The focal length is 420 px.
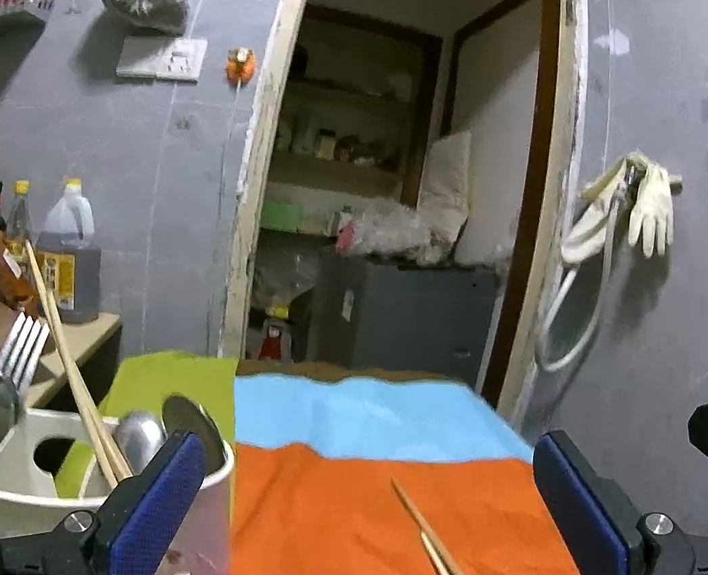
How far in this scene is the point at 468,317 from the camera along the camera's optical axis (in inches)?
53.59

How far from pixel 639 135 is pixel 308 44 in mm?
1702

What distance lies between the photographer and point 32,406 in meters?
0.344

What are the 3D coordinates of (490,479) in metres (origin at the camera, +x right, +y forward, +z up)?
(0.140, 0.377, -0.194)

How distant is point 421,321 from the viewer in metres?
1.294

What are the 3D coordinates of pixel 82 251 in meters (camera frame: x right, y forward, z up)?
(-0.463, 0.601, 0.070)

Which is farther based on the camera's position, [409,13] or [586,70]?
[409,13]

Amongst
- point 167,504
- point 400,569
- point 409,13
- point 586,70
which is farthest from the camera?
point 409,13

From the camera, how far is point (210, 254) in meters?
0.755

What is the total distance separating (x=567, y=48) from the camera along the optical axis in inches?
34.65

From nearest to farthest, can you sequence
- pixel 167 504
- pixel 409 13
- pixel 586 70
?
pixel 167 504 → pixel 586 70 → pixel 409 13

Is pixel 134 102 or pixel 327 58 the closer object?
pixel 134 102

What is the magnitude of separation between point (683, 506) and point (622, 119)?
92.5 centimetres

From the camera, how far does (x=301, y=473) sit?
0.341 meters

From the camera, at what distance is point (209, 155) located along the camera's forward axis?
72.0 centimetres

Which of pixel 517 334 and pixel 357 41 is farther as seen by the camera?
pixel 357 41

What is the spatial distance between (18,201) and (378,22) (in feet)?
6.471

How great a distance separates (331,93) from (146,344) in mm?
1696

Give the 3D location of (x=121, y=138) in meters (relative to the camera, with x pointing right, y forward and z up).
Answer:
(-0.438, 0.663, 0.287)

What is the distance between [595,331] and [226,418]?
88.7cm

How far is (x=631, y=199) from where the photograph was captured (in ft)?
2.515

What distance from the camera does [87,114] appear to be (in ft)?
2.072

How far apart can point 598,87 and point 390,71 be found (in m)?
1.379
